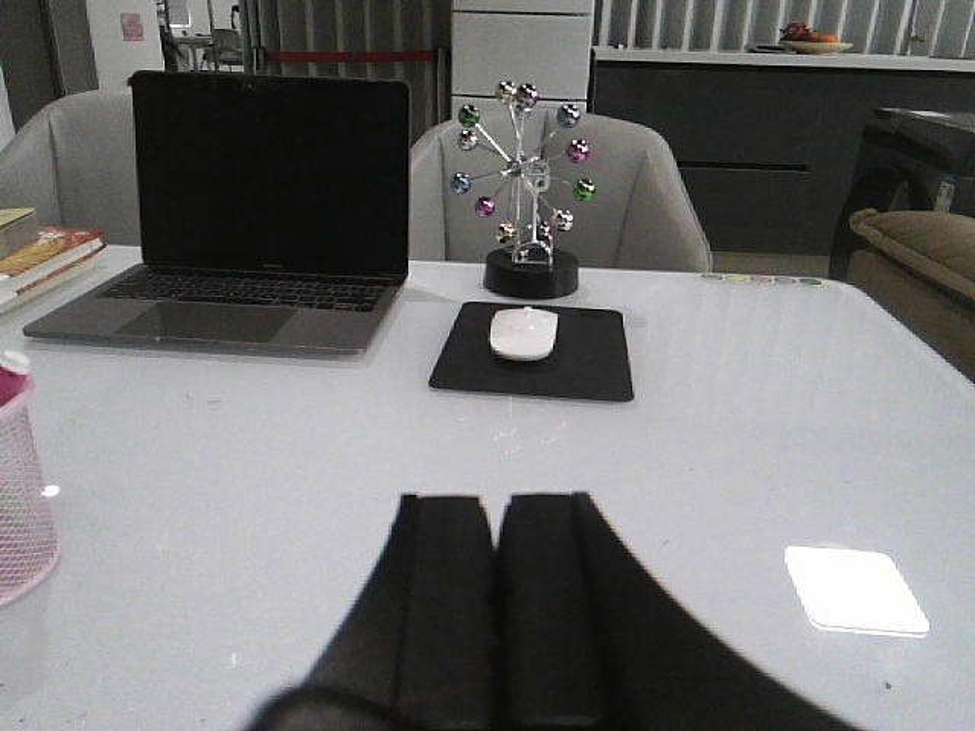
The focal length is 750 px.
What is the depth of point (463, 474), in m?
0.493
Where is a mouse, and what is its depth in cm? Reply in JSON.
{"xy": [523, 331], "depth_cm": 65.8}
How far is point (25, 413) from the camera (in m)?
0.363
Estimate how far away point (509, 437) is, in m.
0.539
